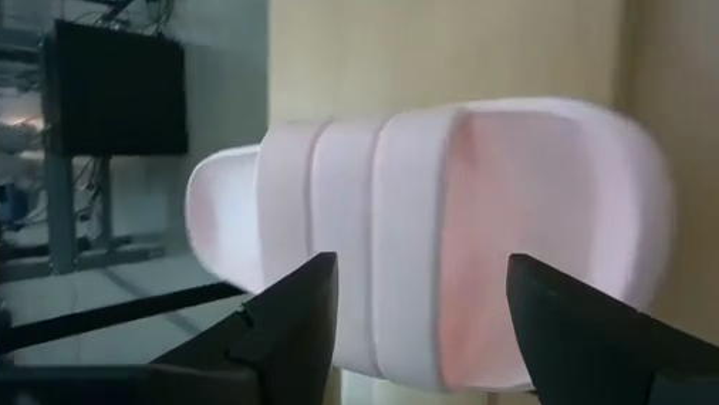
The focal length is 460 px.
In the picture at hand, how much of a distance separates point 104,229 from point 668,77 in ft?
10.901

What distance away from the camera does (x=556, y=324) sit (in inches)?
3.12

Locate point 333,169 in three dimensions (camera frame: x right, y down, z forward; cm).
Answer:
(-0.9, -1.1, 15.5)

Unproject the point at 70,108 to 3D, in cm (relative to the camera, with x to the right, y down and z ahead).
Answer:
(-136.7, -44.5, 222.3)

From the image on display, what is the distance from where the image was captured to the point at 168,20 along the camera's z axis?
2.762 metres

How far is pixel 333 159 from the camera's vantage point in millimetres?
156

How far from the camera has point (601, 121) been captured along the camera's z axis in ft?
0.405

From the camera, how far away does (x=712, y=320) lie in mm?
168

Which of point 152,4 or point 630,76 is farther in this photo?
point 152,4

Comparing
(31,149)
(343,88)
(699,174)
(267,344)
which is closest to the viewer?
(267,344)

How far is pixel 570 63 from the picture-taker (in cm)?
15.4

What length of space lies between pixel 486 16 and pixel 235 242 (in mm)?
177

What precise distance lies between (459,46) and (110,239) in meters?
3.290

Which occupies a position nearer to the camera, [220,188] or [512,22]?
[512,22]

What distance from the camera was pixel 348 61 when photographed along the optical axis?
0.776 ft

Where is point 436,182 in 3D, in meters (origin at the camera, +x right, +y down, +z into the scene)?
(0.023, -0.006, 0.135)

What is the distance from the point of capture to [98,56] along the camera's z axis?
2.292 m

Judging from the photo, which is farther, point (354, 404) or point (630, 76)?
point (354, 404)

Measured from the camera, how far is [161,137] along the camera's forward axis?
2.533m

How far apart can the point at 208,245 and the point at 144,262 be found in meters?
3.179

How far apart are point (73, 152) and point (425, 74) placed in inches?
97.72

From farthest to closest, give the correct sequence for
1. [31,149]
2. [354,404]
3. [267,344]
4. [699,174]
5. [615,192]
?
[31,149]
[354,404]
[699,174]
[615,192]
[267,344]

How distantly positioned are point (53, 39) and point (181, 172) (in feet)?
2.895
